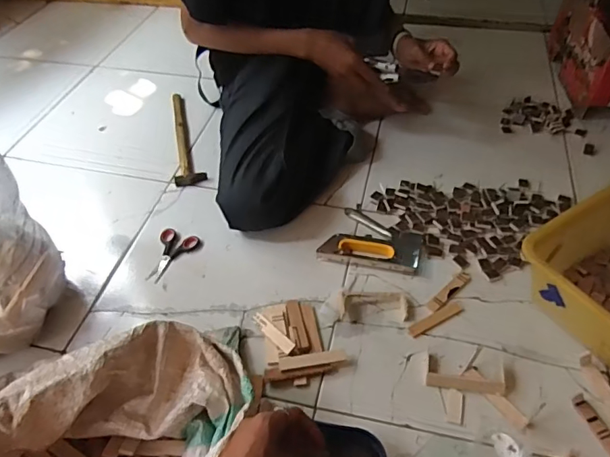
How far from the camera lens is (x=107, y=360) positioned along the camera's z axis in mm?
552

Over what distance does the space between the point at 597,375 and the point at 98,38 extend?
4.657ft

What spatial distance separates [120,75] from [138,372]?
36.00 inches

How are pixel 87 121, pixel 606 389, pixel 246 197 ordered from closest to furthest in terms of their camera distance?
pixel 606 389
pixel 246 197
pixel 87 121

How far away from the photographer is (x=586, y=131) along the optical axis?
104.1 centimetres

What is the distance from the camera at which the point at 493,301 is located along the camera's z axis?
78.3cm

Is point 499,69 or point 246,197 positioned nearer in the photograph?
point 246,197

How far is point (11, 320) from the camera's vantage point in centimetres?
71.4

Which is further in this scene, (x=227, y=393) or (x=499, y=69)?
(x=499, y=69)

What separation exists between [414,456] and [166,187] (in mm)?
674

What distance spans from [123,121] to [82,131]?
0.09 metres

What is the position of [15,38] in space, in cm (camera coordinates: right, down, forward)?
(-84.8, -55.7, 142.7)

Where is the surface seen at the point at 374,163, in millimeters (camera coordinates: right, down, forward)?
(145, -135, 1010)

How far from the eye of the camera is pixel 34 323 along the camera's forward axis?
0.72 m

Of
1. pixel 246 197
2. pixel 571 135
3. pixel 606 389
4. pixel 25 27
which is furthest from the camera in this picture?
pixel 25 27

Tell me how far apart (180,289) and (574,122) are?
90.4cm

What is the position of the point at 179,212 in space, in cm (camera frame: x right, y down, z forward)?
(-24.3, -3.1, 94.1)

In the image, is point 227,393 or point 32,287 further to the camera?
point 32,287

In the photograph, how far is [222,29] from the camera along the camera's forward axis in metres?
0.95

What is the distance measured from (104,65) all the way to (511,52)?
107.0cm

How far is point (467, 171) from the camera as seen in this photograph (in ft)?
3.22

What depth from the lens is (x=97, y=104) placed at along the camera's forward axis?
3.858 feet

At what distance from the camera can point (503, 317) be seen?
2.514ft
